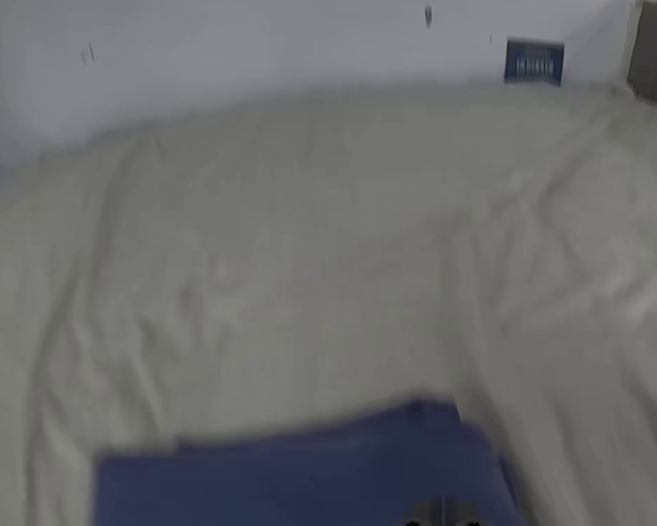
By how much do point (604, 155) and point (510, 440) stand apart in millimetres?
459

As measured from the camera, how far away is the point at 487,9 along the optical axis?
0.879 meters

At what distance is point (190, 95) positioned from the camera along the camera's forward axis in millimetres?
1065

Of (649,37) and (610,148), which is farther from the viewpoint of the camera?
(649,37)

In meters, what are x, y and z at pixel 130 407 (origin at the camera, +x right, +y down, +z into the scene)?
(-0.147, 0.094, 0.256)

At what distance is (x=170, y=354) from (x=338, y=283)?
143 mm

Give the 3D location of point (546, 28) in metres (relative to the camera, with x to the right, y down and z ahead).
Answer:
(0.542, -0.690, 0.878)

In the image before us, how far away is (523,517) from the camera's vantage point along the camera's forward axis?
0.506 feet

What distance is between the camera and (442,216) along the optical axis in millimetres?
371

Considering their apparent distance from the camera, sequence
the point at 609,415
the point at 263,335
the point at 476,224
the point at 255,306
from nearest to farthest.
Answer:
the point at 609,415 < the point at 263,335 < the point at 255,306 < the point at 476,224

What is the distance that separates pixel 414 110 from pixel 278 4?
55.5 cm

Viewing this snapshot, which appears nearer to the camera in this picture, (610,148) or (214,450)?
(214,450)

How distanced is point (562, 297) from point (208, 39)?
108.8 centimetres

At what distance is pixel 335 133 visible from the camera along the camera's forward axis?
0.611m

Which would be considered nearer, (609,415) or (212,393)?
(609,415)

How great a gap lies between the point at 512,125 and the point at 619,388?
1.628 feet

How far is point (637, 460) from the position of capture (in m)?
0.155

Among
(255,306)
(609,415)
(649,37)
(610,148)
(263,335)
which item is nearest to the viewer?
(609,415)

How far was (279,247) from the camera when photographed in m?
0.370

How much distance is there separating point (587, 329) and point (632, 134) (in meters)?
0.494

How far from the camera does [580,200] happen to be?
364mm

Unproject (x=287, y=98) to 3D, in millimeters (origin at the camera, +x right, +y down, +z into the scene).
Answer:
(-118, -406, 953)

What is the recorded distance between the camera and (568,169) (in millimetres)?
420
